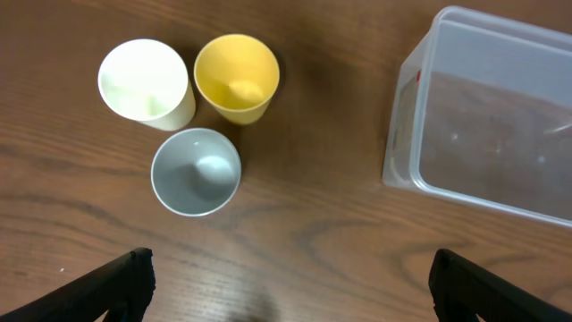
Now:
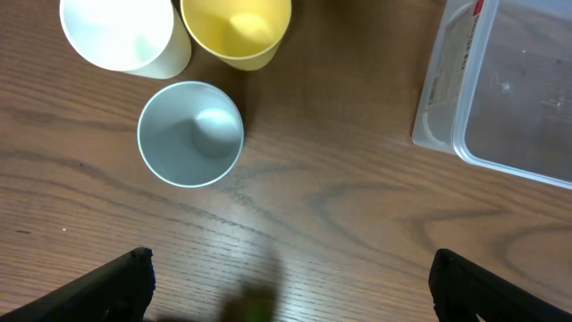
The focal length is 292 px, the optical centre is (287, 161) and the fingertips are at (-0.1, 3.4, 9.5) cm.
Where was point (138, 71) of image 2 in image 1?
[152, 122]
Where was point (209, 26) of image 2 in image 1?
[213, 87]
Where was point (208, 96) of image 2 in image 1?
[211, 142]
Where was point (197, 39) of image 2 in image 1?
[204, 95]
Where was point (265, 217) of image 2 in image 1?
[257, 254]
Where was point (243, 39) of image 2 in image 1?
[240, 98]
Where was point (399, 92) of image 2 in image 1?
[368, 142]
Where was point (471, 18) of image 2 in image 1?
[415, 83]
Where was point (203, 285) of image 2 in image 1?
out of view
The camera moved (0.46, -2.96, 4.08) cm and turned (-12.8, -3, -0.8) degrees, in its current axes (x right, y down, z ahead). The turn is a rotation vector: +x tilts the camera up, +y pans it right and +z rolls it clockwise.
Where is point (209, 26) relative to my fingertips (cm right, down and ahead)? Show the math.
In image 1: (213, 87)
Lens distortion: small
Corrected for the turn = (213, 87) rotated by (12.8, 3, 0.8) degrees = (225, 12)
Parallax in x = 225 - 209 = 16 px
Pixels from centre = 225 - 287 = -62 px
Depth = (focal length * move right - pixels from centre * move ahead) / parallax = (292 * 0.46 - (-62) * 4.08) / 16 = (134.32 - (-252.96)) / 16 = 387.28 / 16 = 24.2 cm
Right of the camera ≈ -6.6 cm
Down from the camera ≈ -11.3 cm
Offset = (right, down, depth) - fingertips = (-6.6, -11.3, 24.2) - (-0.1, 3.4, 9.5) = (-6.5, -14.7, 14.7) cm
Between the fingers? no
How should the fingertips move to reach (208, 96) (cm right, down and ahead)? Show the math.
In image 1: (211, 142)
Lens distortion: small
Corrected for the turn = (211, 142) rotated by (12.8, 3, 0.8) degrees = (225, 74)
Parallax in y = 74 - 96 = -22 px
Pixels from centre = 74 - 161 = -87 px
Depth = (focal length * move down - pixels from centre * move ahead) / parallax = (292 * (-2.96) - (-87) * 4.08) / (-22) = (-864.32 - (-354.96)) / (-22) = -509.36 / (-22) = 23.2 cm
Right of the camera = (x - centre x) * depth / focal length = (208 - 287) * 23.2 / 292 = -6.3 cm
Down from the camera = (y - centre y) * depth / focal length = (96 - 161) * 23.2 / 292 = -5.2 cm
Offset = (right, down, depth) - fingertips = (-6.3, -5.2, 23.2) - (-0.1, 3.4, 9.5) = (-6.2, -8.6, 13.7) cm
Between the fingers? no
